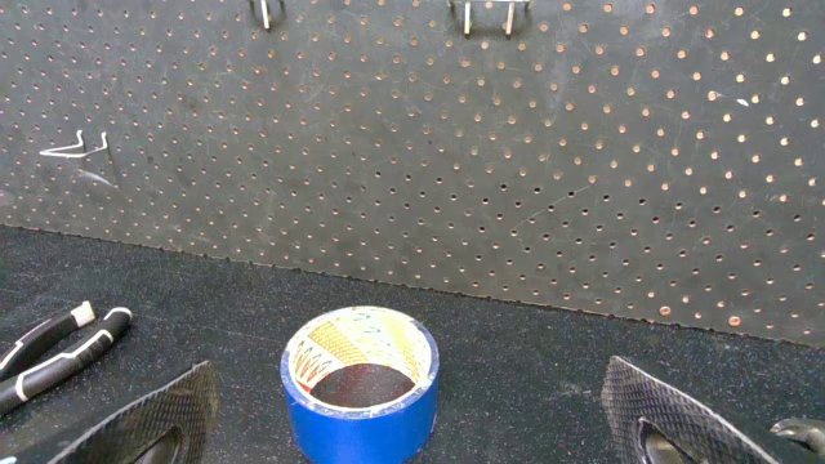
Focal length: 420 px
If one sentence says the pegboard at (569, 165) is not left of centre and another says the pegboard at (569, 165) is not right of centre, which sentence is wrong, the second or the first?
the second
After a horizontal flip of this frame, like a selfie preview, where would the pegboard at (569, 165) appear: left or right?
left
